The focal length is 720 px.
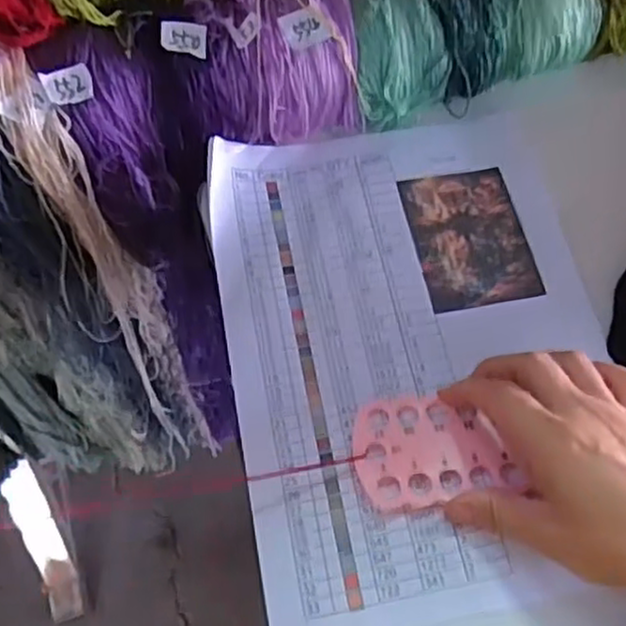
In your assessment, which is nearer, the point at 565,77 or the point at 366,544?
the point at 366,544

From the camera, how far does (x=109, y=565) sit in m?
1.23

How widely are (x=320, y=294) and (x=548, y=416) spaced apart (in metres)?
0.15

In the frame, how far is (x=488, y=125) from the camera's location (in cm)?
46.8

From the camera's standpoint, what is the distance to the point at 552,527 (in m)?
0.32

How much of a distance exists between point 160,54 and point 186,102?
0.095 ft

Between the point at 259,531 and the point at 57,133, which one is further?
the point at 57,133

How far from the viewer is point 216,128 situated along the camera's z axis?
1.410 ft

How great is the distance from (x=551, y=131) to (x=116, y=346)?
370 mm

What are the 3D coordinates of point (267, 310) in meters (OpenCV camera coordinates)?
(-0.026, -0.002, 0.413)

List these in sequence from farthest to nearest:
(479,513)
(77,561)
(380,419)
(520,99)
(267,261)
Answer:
(77,561) > (520,99) > (267,261) > (380,419) > (479,513)

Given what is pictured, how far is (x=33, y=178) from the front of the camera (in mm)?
417

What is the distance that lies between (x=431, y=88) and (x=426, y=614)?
31.1cm

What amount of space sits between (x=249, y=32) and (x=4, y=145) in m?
0.15

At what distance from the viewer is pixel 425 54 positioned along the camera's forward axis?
1.440 feet

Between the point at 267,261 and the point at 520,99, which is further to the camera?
the point at 520,99

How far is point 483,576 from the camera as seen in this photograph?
349mm

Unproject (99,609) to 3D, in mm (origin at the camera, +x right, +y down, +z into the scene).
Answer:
(-350, 488, 1202)

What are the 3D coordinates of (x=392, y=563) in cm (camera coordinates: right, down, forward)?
(3.9, 12.2, 35.1)

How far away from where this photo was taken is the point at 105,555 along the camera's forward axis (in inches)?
48.49

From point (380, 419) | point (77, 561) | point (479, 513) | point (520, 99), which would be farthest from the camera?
point (77, 561)

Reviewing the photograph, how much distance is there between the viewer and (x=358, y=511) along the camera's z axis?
362 millimetres

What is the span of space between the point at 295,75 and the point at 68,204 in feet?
0.51
